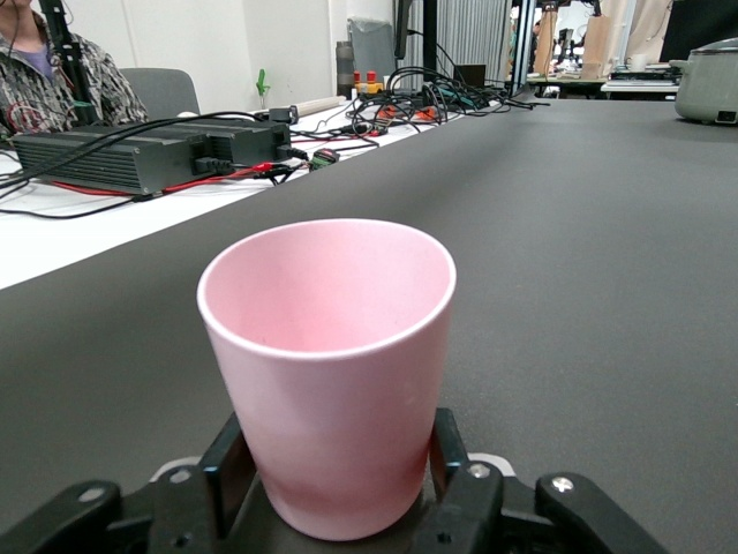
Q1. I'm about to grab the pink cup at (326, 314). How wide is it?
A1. 5.9 cm

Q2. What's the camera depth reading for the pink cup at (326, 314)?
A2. 15.9 cm

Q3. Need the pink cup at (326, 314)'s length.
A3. 9.8 cm

